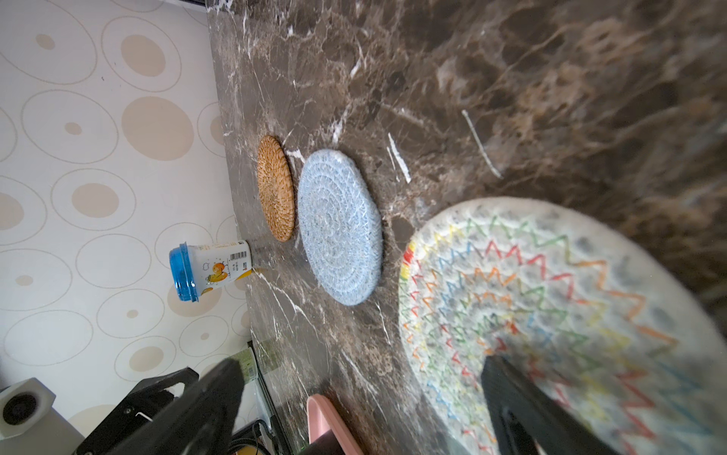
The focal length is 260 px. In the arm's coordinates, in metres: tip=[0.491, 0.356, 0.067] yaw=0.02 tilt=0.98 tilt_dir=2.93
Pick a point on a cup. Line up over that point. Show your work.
Cup: pixel (205, 266)
Where the gripper would land: (432, 329)
Offset right in the image: about -0.396 m
Offset up in the image: about -0.098 m (measured parallel to the ground, though from here the point appears above the landing spot)
Image right, in the arm's axes = (cos(yaw), sin(yaw)) = (cos(0.02), sin(0.02)) = (1.000, 0.020)
Image up, in the arm's axes = (-sin(yaw), cos(yaw)) = (-0.020, 1.000)
Move = offset right * image right + offset up * image up = -0.396 * (1.000, 0.020) + (-0.098) * (-0.020, 1.000) = (-0.394, -0.106) m
Target = tip + move = (0.491, 0.356) + (-0.394, -0.106) = (0.097, 0.250) m
Distance to move = sqrt((-0.394)^2 + (-0.106)^2) = 0.408 m
Lined up to begin with (within 0.02 m)? 0.408 >= 0.02, so no
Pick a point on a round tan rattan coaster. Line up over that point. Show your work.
Round tan rattan coaster: pixel (273, 173)
Where the gripper would land: (432, 329)
Offset right in the image: about -0.210 m
Offset up in the image: about 0.051 m
Image right, in the arm's axes = (cos(yaw), sin(yaw)) = (cos(0.02), sin(0.02)) = (1.000, 0.020)
Image up, in the arm's axes = (-sin(yaw), cos(yaw)) = (-0.020, 1.000)
Move = offset right * image right + offset up * image up = -0.210 * (1.000, 0.020) + 0.051 * (-0.020, 1.000) = (-0.211, 0.047) m
Target = tip + move = (0.491, 0.356) + (-0.211, 0.047) = (0.280, 0.403) m
Distance to move = sqrt((-0.211)^2 + 0.047^2) = 0.216 m
Lined up to begin with (within 0.02 m)? 0.216 >= 0.02, so no
